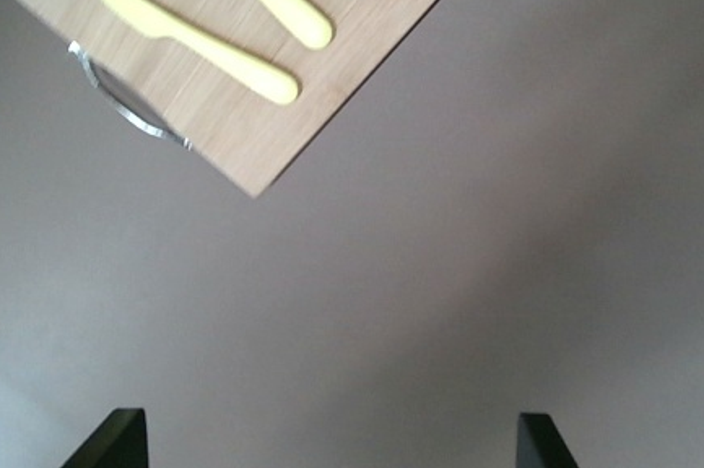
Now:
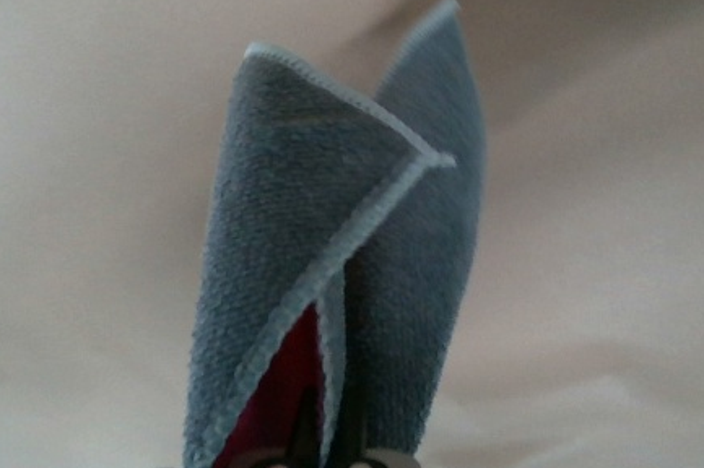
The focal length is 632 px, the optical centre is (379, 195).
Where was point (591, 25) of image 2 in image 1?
[642, 207]
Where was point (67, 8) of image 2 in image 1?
[217, 258]
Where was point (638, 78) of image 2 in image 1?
[698, 244]
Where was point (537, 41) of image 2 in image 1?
[600, 227]
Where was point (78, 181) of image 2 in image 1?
[227, 398]
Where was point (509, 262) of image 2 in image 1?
[627, 430]
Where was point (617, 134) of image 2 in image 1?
[695, 295]
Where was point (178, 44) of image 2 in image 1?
[303, 273]
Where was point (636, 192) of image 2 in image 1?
out of view
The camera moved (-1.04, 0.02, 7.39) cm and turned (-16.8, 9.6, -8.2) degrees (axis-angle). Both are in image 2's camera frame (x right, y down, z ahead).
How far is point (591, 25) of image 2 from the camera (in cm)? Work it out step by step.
Match in image 1: (642, 207)
Lens distortion: small
With the camera's turn undone = (642, 207) rotated by (16.8, -9.6, 8.2) degrees = (539, 52)
Shift in x = 539 - 591 = -52 px
Pixels from centre = 539 - 379 = 160 px
Depth = (focal length * move right - pixels from centre * move ahead) / shift = (632 * (-1.04) - 160 * 7.39) / (-52) = (-657.28 - 1182.4) / (-52) = -1839.68 / (-52) = 35.4 cm
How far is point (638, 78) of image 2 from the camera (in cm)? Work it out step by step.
Match in image 1: (698, 244)
Lens distortion: small
With the camera's turn undone = (698, 244) rotated by (16.8, -9.6, 8.2) degrees = (580, 95)
Shift in x = 580 - 638 = -58 px
Pixels from centre = 580 - 379 = 201 px
Depth = (focal length * move right - pixels from centre * move ahead) / shift = (632 * (-1.04) - 201 * 7.39) / (-58) = (-657.28 - 1485.39) / (-58) = -2142.67 / (-58) = 36.9 cm
